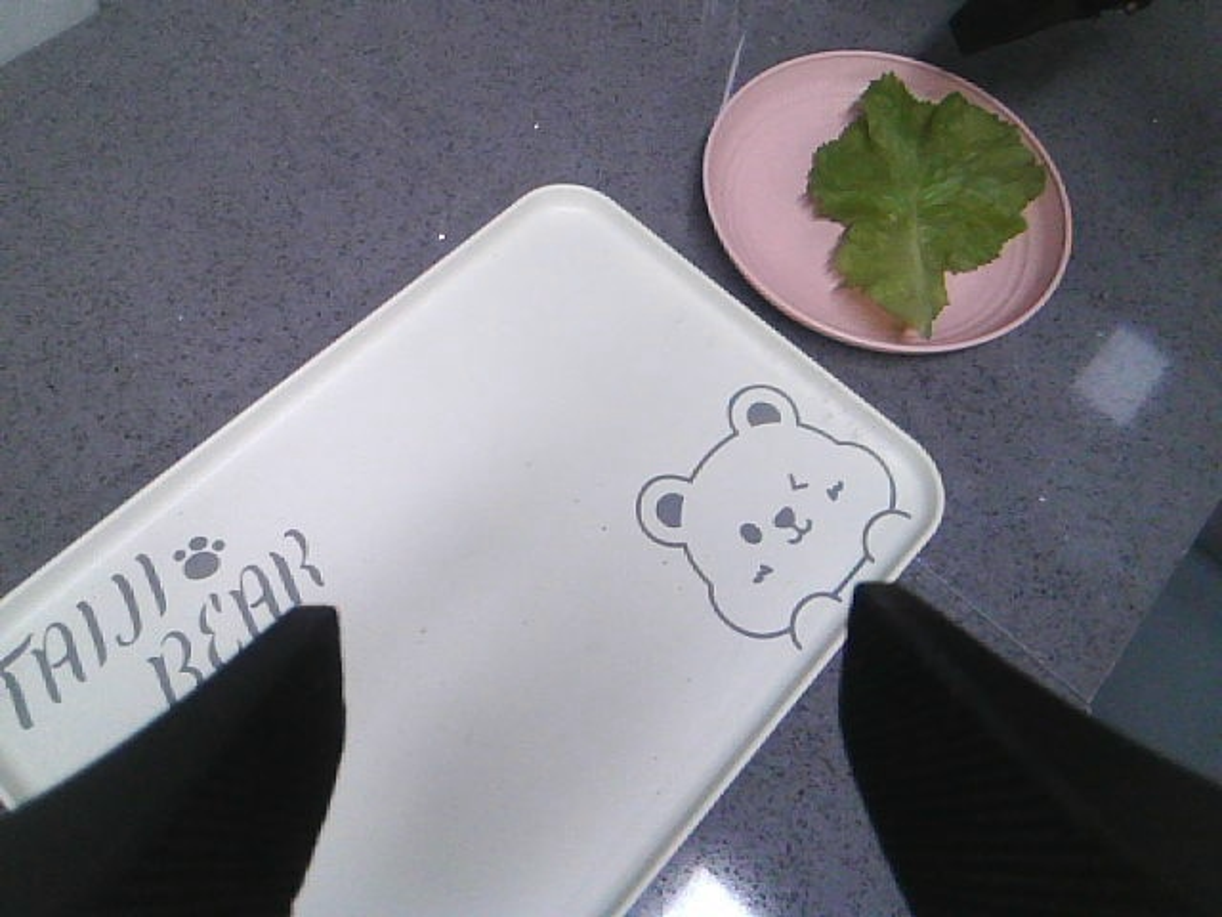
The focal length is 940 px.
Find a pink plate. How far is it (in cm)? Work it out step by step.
Location: (795, 106)
Endpoints: (719, 119), (1055, 287)
Apparent size = √((1055 − 719)² + (287 − 119)²) = 376 px
Real size ≈ 19.8 cm
Depth = focal length × real size ÷ apparent size = 940 × 19.8 ÷ 376 = 49.5 cm
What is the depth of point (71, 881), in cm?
6.2
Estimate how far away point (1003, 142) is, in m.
0.530
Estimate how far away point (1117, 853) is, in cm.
6.5
